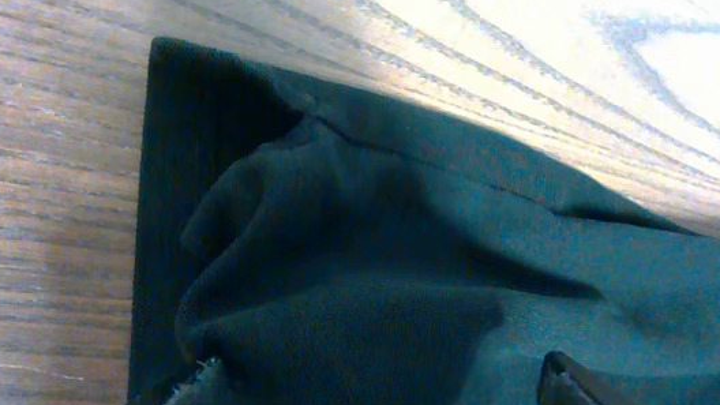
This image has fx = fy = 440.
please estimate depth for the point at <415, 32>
6.5 in.
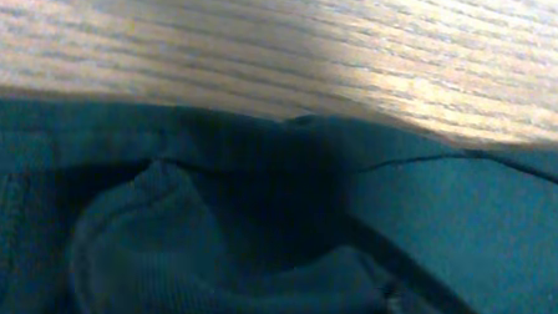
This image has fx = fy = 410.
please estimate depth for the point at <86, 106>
4.4 in.
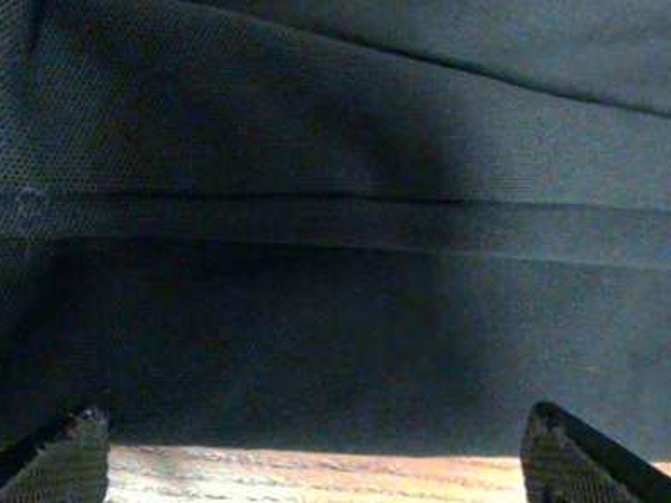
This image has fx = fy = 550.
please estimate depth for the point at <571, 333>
6.0 in.
